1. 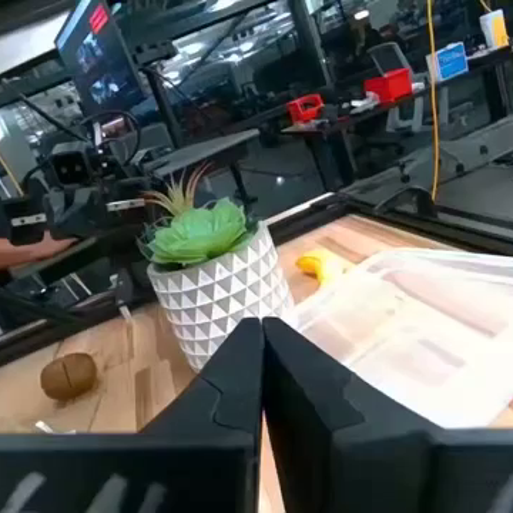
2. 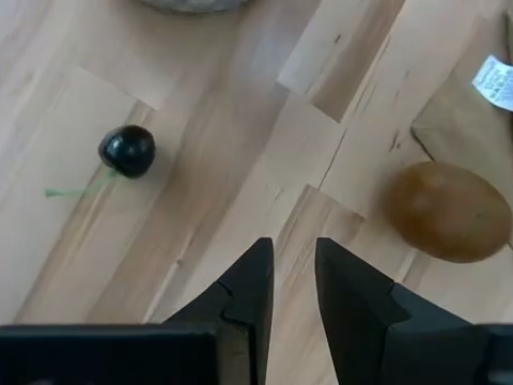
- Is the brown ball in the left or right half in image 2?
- Right
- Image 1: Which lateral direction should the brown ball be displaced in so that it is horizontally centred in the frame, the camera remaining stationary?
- Right
